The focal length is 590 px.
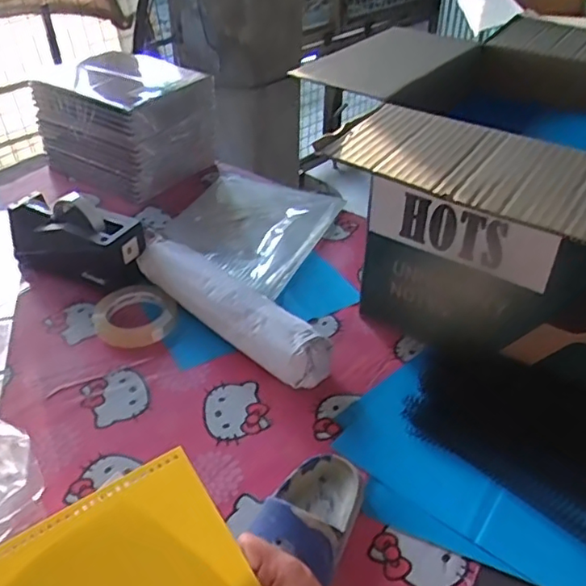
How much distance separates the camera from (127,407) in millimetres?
685

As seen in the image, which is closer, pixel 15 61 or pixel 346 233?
pixel 346 233

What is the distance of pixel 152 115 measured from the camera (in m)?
1.003

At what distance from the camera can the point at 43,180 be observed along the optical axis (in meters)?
1.167

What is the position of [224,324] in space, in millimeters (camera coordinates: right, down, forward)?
(-84, 38, 728)

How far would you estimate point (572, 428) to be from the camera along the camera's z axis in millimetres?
693

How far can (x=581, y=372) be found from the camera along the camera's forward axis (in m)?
0.647

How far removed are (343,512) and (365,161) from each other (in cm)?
32.1

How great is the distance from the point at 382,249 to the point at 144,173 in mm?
515

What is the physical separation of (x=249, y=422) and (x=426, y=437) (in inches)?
7.71

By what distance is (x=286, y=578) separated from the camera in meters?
0.429

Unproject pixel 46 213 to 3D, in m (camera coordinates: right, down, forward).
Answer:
(-0.367, -0.118, 0.883)

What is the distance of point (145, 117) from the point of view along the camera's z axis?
986 mm

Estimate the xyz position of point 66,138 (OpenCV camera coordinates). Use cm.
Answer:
(-42.2, -28.8, 110.5)

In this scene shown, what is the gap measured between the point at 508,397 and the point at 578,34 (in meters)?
0.494

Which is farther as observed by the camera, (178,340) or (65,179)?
(65,179)

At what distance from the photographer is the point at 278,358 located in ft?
2.232

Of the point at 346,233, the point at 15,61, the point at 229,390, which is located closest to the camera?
the point at 229,390

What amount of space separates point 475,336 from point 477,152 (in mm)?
257

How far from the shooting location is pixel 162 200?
1.192 metres

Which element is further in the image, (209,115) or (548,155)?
(209,115)

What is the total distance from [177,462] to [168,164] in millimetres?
813

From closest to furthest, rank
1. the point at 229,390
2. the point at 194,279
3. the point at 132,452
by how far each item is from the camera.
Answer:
the point at 132,452 < the point at 229,390 < the point at 194,279
